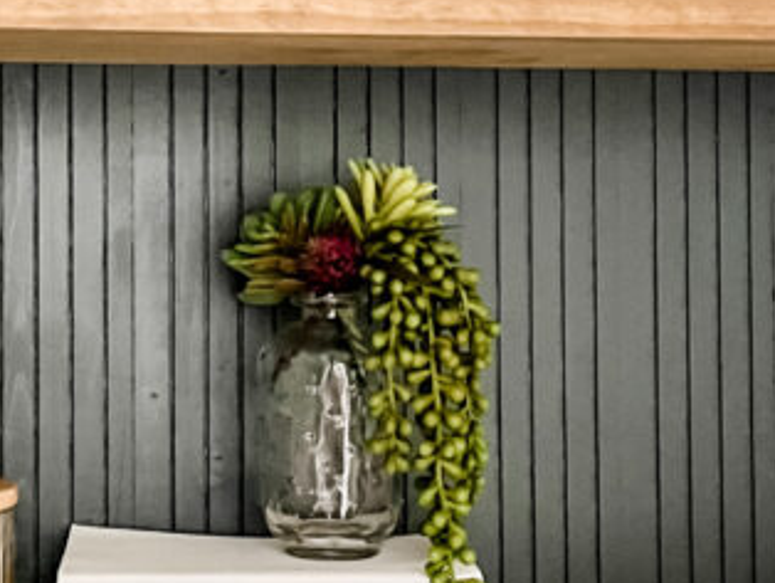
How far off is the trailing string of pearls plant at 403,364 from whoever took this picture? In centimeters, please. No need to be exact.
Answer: 117 cm
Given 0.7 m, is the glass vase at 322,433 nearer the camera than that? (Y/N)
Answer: N
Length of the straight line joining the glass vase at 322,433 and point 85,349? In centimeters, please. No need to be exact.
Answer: 14 cm
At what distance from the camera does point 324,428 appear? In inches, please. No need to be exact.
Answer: 49 in
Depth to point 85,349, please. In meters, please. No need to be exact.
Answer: 1.30 m
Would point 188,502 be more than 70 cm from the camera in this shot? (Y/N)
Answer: Y
